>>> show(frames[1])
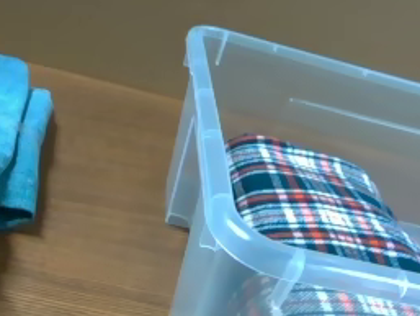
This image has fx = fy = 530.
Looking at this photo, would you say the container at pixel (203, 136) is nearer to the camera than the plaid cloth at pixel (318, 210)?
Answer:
Yes
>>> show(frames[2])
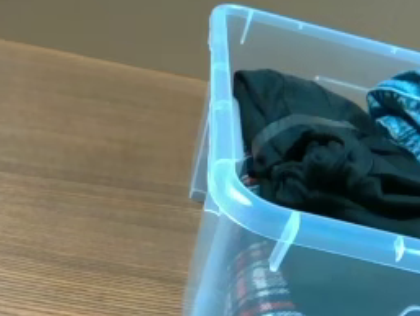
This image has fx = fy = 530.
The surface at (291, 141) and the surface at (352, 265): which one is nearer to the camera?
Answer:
The surface at (352, 265)
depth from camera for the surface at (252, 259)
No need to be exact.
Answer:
~9 inches
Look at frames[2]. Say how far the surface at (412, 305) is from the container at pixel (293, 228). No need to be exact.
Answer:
~3 inches
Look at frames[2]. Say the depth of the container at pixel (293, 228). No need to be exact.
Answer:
~8 inches
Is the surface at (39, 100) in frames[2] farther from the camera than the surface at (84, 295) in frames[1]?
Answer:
Yes
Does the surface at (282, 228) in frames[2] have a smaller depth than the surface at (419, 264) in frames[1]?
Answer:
Yes
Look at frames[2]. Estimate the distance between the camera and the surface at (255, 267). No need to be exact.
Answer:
~9 inches
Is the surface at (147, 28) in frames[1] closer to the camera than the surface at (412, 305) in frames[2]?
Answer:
No
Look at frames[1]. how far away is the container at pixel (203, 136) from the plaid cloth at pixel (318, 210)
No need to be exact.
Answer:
~5 inches
